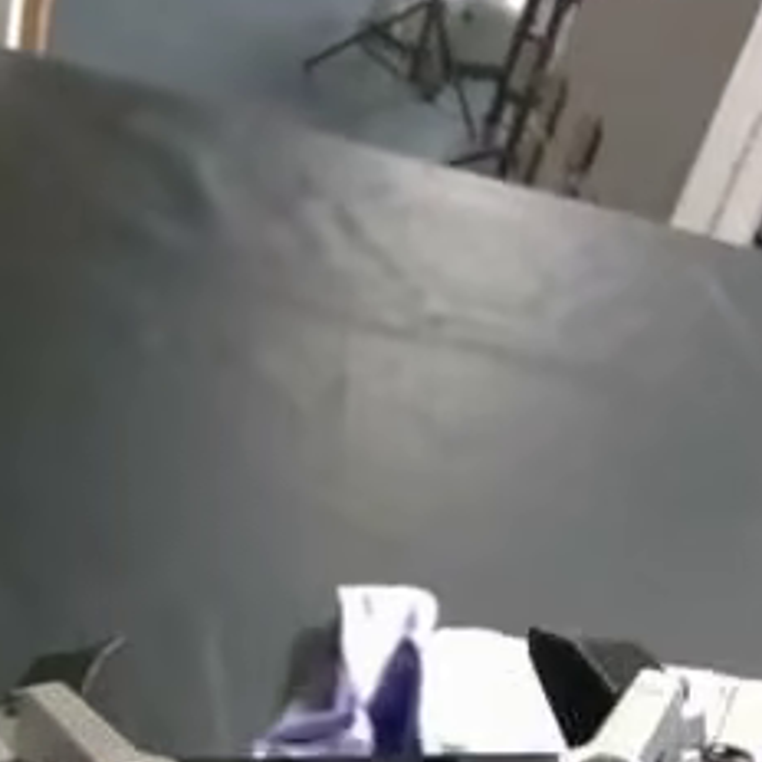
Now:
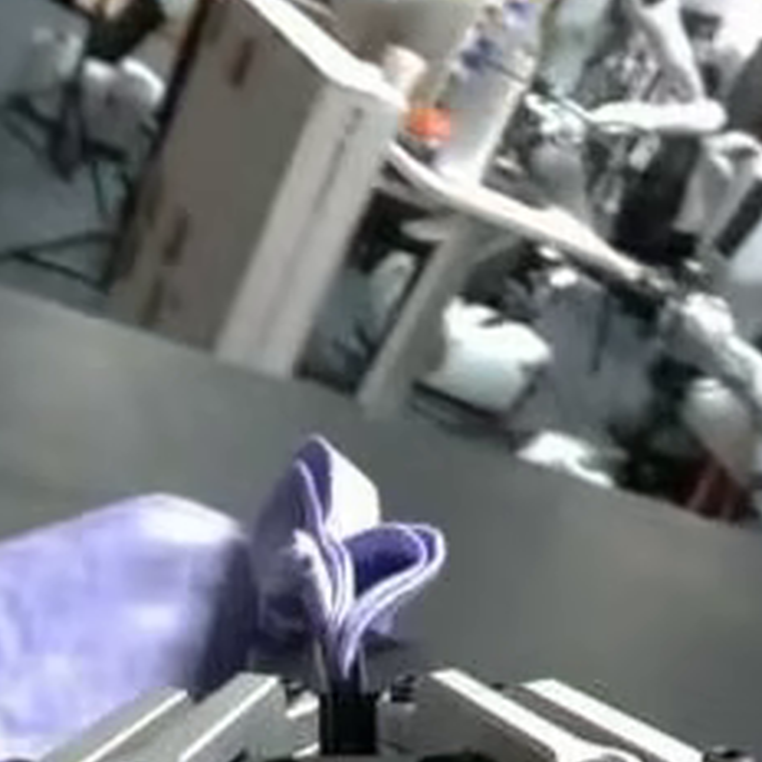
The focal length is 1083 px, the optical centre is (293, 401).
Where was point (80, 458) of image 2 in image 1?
[713, 364]
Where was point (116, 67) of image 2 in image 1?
out of view
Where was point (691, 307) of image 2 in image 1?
out of view
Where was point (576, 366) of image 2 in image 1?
out of view
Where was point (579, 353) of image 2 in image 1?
out of view
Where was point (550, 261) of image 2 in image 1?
out of view
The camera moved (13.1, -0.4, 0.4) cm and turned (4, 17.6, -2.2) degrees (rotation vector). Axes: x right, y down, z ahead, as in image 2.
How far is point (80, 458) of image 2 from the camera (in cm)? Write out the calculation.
Match in image 1: (713, 364)
Lens distortion: small
With the camera's turn undone = (713, 364) rotated by (-4, -17.6, 2.2) degrees = (361, 449)
Disparity in x = 361 - 80 = 281 px
Pixels from centre = 361 - 293 = 68 px
Depth = (focal length * move right - pixels from centre * move ahead) / disparity = (1083 * 13.1 - 68 * 0.4) / 281 = (14187.3 - 27.2) / 281 = 14160.1 / 281 = 50.4 cm
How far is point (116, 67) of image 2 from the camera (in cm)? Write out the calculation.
Match in image 1: out of view, so can't triangulate
Depth ~ 366.2 cm
